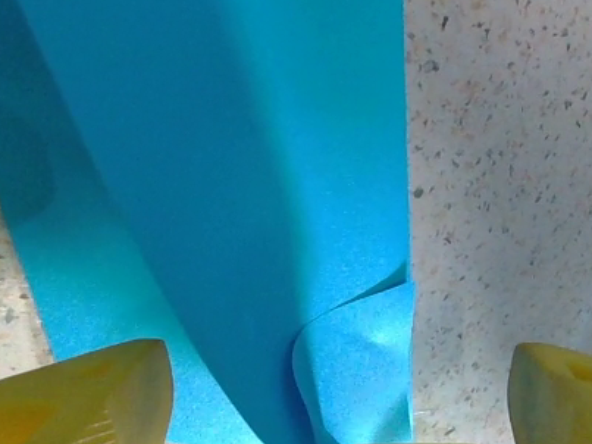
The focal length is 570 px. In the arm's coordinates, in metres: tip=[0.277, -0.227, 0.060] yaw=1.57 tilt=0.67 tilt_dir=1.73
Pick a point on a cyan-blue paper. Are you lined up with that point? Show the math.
Cyan-blue paper: pixel (181, 86)
Where the gripper would land if lowered straight down: (210, 255)
Offset right in the image ≈ -0.003 m
Offset up in the image ≈ 0.039 m
Image right, in the arm's axes = (cos(yaw), sin(yaw)) = (cos(1.57), sin(1.57)) = (0.001, 1.000)
Image up, in the arm's axes = (-sin(yaw), cos(yaw)) = (-1.000, 0.001)
Move = offset right × image right + offset up × image up = -0.003 × (0.001, 1.000) + 0.039 × (-1.000, 0.001) = (-0.039, -0.003) m
New position = tip + move = (0.277, -0.227) + (-0.039, -0.003) = (0.238, -0.230) m
Distance to move = √((-0.039)² + (-0.003)²) = 0.039 m
Lined up (within 0.02 m)? 0.039 ≥ 0.02, so no
